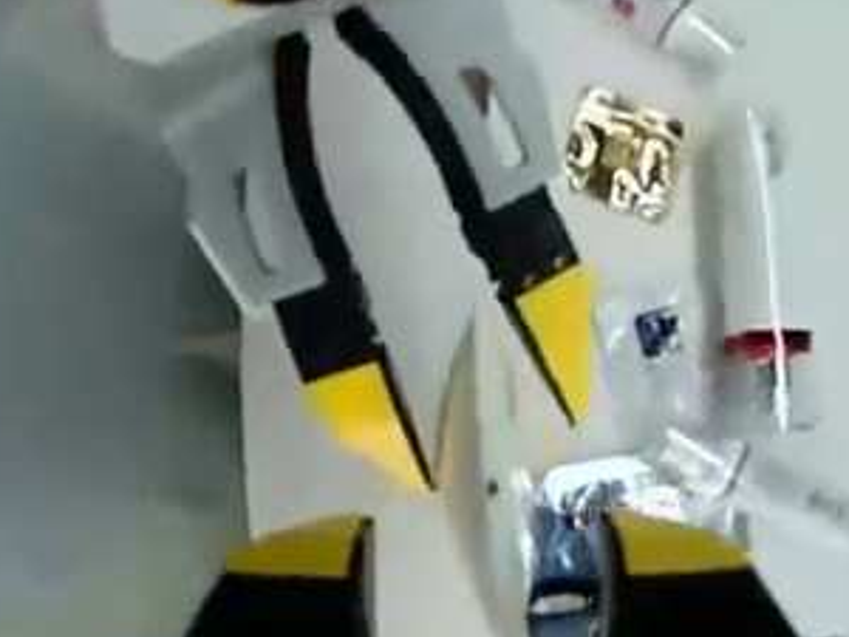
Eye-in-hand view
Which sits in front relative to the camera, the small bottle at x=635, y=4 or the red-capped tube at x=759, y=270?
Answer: red-capped tube
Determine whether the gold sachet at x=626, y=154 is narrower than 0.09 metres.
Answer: yes
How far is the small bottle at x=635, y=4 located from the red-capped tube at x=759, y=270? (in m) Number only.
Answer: 0.171
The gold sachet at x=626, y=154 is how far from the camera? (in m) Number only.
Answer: 0.311
